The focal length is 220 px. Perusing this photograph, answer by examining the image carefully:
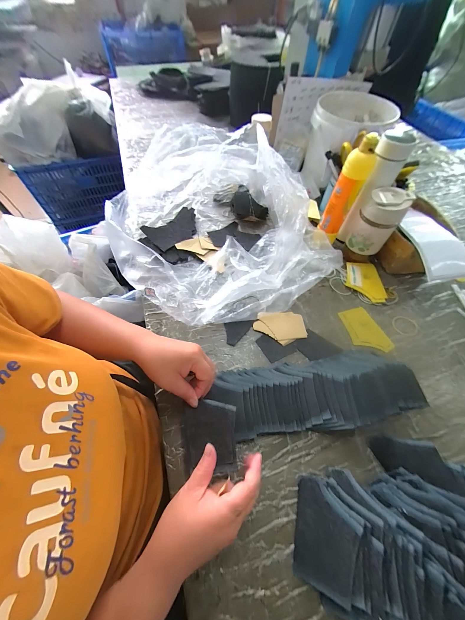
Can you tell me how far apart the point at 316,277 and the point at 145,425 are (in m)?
0.412

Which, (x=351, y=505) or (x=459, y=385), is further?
(x=459, y=385)

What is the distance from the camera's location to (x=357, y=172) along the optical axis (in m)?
0.454

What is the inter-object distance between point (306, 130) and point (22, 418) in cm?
94.6

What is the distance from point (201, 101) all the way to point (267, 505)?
4.420ft

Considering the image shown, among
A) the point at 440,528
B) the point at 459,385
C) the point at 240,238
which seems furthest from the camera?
the point at 240,238

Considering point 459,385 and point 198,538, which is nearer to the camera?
point 198,538

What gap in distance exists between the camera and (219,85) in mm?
965

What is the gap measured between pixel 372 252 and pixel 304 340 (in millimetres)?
279

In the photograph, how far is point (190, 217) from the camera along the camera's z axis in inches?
24.04

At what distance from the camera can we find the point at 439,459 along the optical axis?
30.2 centimetres

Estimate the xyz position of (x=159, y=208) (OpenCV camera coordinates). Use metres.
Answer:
(-0.209, -0.287, 0.640)

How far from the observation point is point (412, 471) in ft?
1.008

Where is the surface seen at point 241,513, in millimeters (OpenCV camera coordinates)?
(10, 222, 235)

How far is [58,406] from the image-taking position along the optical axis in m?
0.201

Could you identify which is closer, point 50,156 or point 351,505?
point 351,505

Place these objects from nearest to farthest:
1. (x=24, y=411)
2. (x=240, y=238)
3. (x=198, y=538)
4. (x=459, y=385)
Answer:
(x=24, y=411)
(x=198, y=538)
(x=459, y=385)
(x=240, y=238)

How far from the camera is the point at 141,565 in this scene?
0.209 metres

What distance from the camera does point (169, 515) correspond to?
0.768 feet

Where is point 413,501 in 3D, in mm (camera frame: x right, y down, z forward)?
(232, 246, 280)

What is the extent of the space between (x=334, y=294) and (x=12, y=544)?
1.864 ft

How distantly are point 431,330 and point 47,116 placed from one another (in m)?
1.542

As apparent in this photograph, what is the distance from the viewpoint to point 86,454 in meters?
0.203
